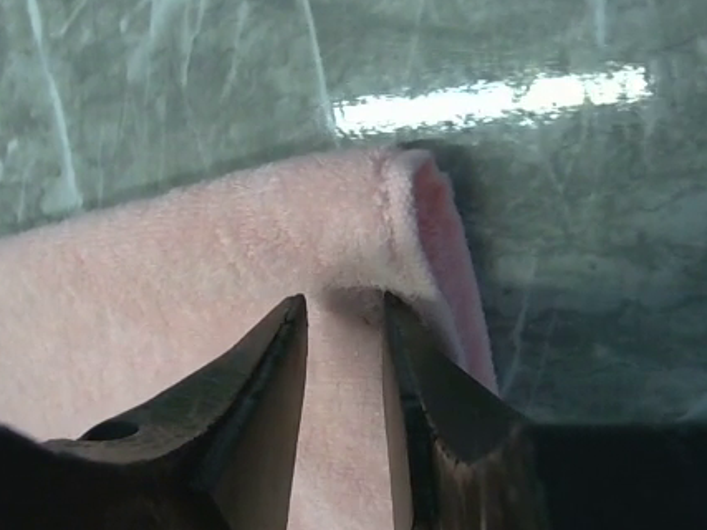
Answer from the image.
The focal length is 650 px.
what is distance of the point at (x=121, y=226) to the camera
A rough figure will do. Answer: 20 centimetres.
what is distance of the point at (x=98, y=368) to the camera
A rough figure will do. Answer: 23 centimetres.
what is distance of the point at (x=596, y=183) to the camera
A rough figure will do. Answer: 12 centimetres.
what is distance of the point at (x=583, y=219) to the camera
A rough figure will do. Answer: 13 centimetres.
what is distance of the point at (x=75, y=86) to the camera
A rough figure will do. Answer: 21 centimetres.
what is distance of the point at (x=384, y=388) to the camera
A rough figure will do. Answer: 14 centimetres.
